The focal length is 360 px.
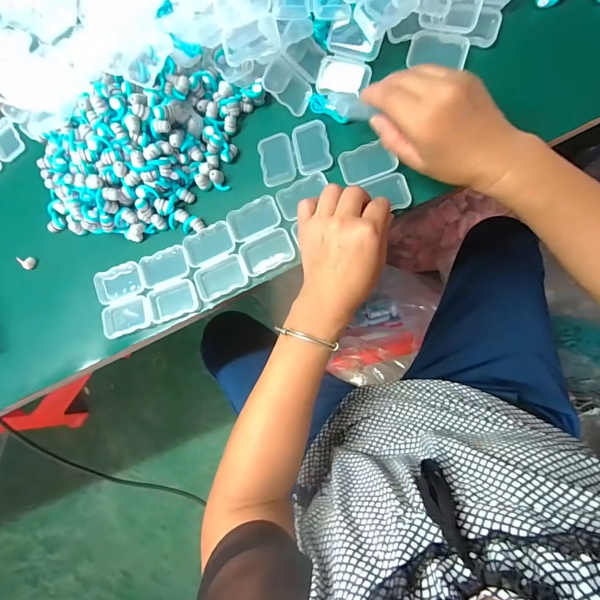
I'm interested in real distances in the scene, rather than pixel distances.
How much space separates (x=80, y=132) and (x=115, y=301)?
178mm

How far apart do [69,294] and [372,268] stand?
357 mm

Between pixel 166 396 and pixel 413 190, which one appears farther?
pixel 166 396

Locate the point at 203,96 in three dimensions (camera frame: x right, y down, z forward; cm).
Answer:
(-10.6, -22.3, 39.1)

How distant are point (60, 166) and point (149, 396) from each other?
3.209ft

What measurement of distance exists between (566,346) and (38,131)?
110.9 centimetres

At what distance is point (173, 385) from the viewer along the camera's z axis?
121.8 centimetres

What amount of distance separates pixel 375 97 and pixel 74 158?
31.3 cm

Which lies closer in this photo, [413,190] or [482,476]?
[482,476]

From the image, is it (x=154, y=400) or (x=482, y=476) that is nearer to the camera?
(x=482, y=476)

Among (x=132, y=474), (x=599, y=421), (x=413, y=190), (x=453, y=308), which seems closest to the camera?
(x=413, y=190)

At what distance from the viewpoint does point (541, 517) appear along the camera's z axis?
0.740ft

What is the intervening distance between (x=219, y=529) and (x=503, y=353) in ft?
1.282

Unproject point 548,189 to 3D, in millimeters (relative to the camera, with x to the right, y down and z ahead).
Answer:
(187, -83, 268)

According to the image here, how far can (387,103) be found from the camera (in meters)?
0.284

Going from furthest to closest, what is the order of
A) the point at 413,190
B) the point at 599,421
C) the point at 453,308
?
the point at 599,421
the point at 453,308
the point at 413,190

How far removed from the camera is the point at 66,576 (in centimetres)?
115.6

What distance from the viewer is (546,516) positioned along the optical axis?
0.744 ft

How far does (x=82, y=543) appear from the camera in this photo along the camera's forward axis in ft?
3.793

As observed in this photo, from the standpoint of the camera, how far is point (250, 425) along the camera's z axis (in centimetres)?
31.4

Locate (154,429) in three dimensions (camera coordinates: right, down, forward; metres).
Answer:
(-0.492, 0.439, 1.203)

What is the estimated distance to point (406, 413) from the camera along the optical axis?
1.262 ft

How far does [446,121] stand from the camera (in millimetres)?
262
